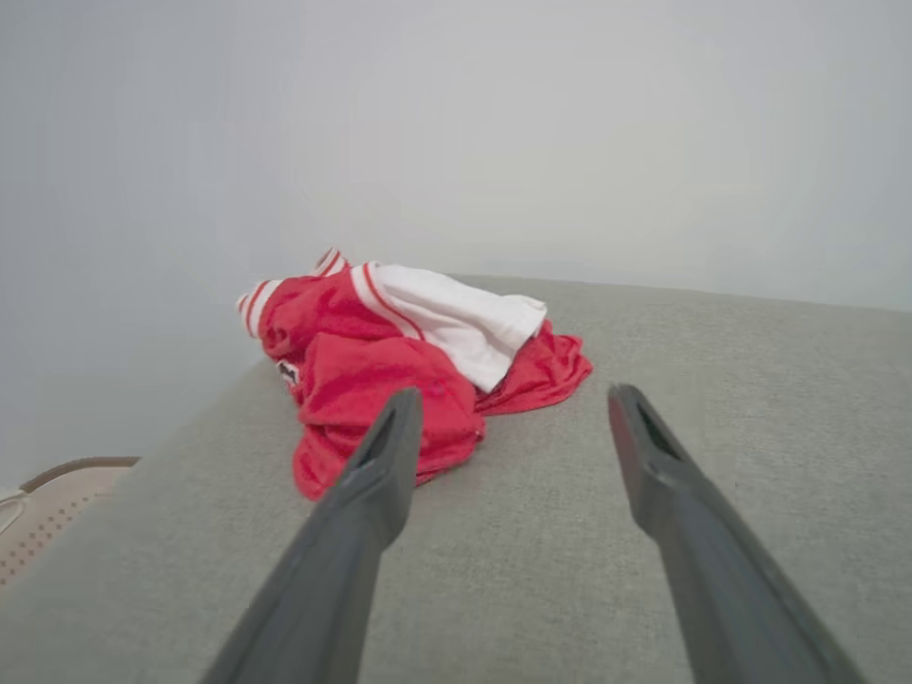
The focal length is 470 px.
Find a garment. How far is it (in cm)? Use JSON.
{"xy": [409, 361], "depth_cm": 26.8}
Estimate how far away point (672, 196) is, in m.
0.594
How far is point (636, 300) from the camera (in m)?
0.471
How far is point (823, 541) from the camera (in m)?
0.228
